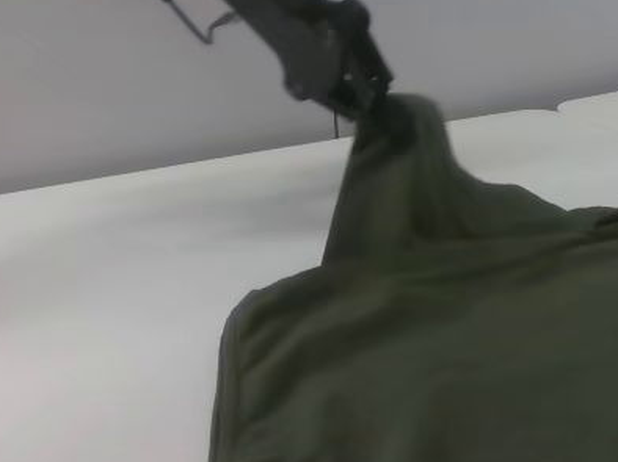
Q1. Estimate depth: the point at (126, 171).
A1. 83.3 cm.

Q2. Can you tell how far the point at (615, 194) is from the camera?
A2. 63.2 cm.

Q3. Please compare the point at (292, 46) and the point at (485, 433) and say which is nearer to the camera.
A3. The point at (485, 433).

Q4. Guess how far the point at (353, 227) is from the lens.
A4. 56.9 cm.

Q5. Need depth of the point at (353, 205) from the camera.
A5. 57.8 cm.

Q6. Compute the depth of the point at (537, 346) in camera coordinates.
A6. 42.5 cm.

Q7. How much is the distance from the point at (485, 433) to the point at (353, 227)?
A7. 22.3 cm.

